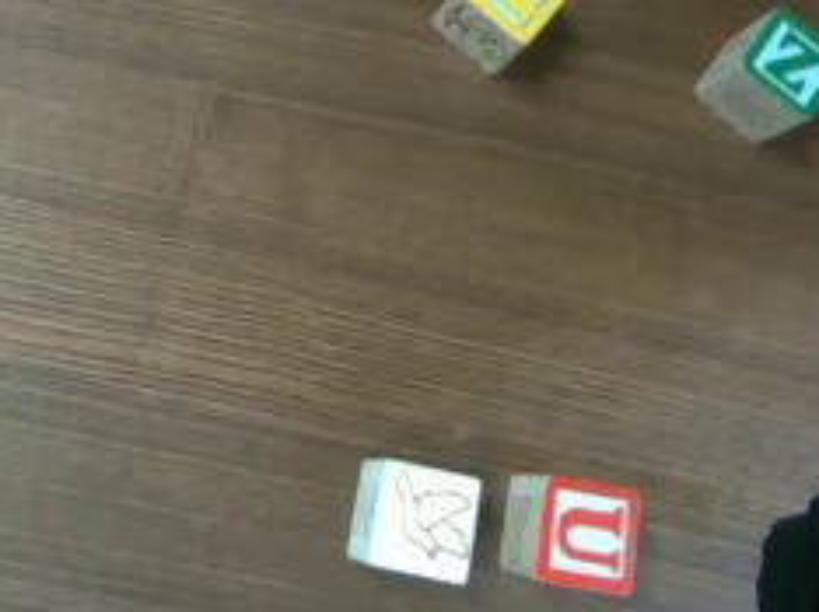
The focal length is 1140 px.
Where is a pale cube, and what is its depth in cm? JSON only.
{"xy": [411, 536], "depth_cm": 32.7}
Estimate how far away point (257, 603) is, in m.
0.34
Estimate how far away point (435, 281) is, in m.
0.38
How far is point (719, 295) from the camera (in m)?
0.39
